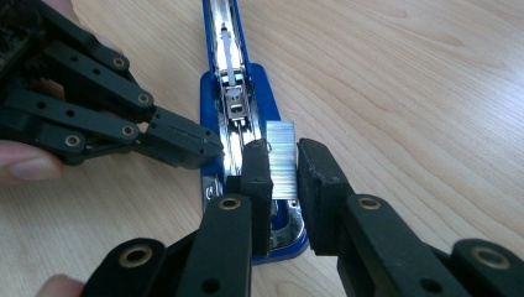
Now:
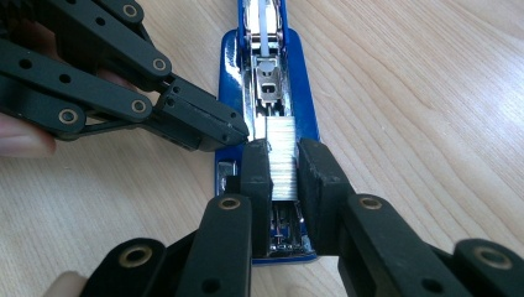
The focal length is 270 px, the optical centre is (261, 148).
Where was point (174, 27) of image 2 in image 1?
[162, 77]
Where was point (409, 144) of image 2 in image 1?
[372, 142]
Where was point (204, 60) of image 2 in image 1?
[188, 98]
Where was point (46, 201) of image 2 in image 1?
[57, 231]
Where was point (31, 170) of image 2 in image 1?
[45, 207]
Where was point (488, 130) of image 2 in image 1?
[441, 122]
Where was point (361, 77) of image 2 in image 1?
[322, 93]
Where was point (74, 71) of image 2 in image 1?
[77, 107]
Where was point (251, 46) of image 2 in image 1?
[221, 80]
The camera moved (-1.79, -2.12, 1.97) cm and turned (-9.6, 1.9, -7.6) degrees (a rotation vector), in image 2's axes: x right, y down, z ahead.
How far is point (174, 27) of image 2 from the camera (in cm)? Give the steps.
Match in image 1: (162, 77)
Lens distortion: small
With the camera's turn undone = (162, 77) rotated by (9.6, -1.9, 7.6) degrees = (159, 10)
Parallax in y = 10 - 27 = -17 px
Pixels from centre = 10 - 148 = -138 px
Depth = (focal length * move down - pixels from centre * move ahead) / parallax = (270 * (-2.12) - (-138) * 1.97) / (-17) = (-572.4 - (-271.86)) / (-17) = -300.54 / (-17) = 17.7 cm
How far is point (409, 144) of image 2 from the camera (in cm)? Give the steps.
Match in image 1: (372, 142)
Lens distortion: small
With the camera's turn undone = (372, 142) rotated by (9.6, -1.9, 7.6) degrees = (366, 111)
Parallax in x = 366 - 409 = -43 px
Pixels from centre = 366 - 261 = 105 px
Depth = (focal length * move right - pixels from centre * move ahead) / parallax = (270 * (-1.79) - 105 * 1.97) / (-43) = (-483.3 - 206.85) / (-43) = -690.15 / (-43) = 16.1 cm
